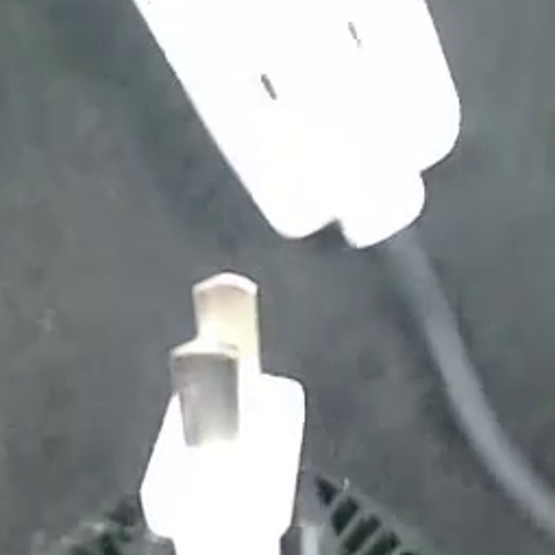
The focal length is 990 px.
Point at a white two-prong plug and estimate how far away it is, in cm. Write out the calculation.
Pixel: (218, 490)
Edge pixels: (144, 481), (294, 492)
Span in the image = √((294 - 144)² + (492 - 481)²) = 150 px
True span ≈ 1.8 cm
Depth = focal length × true span / span in the image = 990 × 1.8 / 150 = 11.9 cm
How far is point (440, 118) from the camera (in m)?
0.128
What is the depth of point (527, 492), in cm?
17.6
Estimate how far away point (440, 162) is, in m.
0.147
